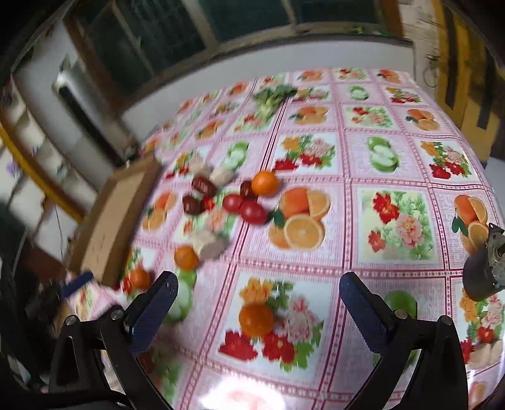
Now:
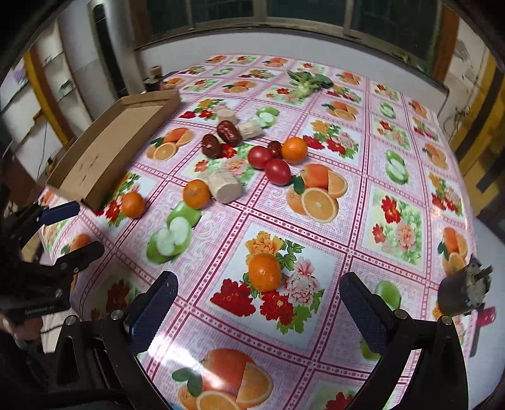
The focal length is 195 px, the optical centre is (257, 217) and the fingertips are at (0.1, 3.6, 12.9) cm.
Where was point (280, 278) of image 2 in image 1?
[273, 322]
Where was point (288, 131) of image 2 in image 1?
[259, 162]
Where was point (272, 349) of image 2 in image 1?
[280, 387]
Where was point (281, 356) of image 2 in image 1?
[289, 392]
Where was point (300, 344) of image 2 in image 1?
[306, 378]
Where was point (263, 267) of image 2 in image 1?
[249, 317]
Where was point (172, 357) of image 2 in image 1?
[195, 402]
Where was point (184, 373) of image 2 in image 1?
out of view
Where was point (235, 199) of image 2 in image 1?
[222, 252]
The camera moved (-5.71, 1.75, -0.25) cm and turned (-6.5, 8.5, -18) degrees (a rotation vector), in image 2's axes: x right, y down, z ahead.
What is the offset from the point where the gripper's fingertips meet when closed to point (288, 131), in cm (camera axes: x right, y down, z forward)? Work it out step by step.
Match in image 1: (259, 162)
Lens distortion: small
Corrected for the turn = (259, 162) rotated by (6.5, -8.5, 18) degrees = (251, 136)
Disparity in x = 251 - 288 = -37 px
Pixels from centre = 251 - 257 = -6 px
Depth = (focal length * move right - pixels from centre * move ahead) / disparity = (195 * (-5.71) - (-6) * (-0.25)) / (-37) = (-1113.45 - 1.5) / (-37) = -1114.95 / (-37) = 30.1 cm
Right of the camera ~ 5.1 cm
Down from the camera ~ -14.3 cm
From the fingertips = (right, down, depth) - fingertips = (5.1, -14.3, 30.1) - (0.1, 3.6, 12.9) = (5.0, -17.9, 17.2) cm
Between the fingers? no
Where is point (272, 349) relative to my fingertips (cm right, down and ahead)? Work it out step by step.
Match in image 1: (280, 387)
Lens distortion: too large to triangulate
Depth by eye ~ 13.8 cm
Right of the camera ~ 1.3 cm
Down from the camera ~ 11.3 cm
From the fingertips = (right, down, depth) - fingertips = (1.3, 11.3, 13.8) - (0.1, 3.6, 12.9) = (1.2, 7.7, 0.9) cm
Between the fingers? no
